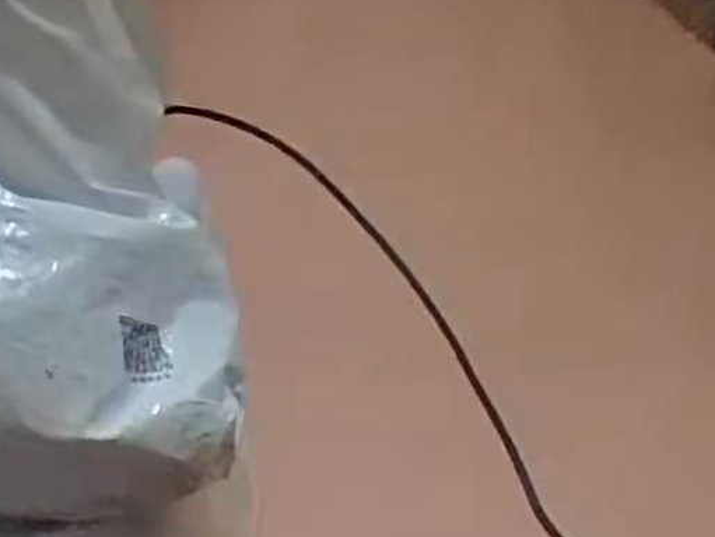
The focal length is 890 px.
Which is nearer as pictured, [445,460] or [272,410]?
[272,410]

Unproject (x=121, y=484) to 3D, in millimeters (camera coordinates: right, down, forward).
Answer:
(-102, 94, 371)

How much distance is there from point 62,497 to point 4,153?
183 millimetres

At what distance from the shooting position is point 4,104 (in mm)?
429

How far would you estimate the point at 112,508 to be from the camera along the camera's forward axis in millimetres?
373

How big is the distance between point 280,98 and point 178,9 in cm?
8.5

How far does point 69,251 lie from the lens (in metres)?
0.391

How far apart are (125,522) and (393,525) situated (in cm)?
69.0

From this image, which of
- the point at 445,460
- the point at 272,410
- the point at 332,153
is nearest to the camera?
the point at 332,153

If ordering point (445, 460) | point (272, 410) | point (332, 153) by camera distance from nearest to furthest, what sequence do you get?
1. point (332, 153)
2. point (272, 410)
3. point (445, 460)

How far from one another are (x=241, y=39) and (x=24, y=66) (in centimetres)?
11.2

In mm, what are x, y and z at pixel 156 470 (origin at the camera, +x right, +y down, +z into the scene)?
(-88, 88, 378)

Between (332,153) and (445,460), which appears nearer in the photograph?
(332,153)

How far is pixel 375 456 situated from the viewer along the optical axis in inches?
38.32

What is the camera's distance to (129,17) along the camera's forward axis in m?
0.531

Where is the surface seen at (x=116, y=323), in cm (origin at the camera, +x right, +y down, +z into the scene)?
(-10.9, 2.4, 39.6)

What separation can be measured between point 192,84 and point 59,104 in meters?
0.098

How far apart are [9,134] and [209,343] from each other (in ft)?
0.474

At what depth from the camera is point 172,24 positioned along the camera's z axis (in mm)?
485

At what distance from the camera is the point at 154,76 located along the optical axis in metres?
0.519

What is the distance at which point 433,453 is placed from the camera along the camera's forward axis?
0.993 m

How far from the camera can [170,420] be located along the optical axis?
0.383 meters
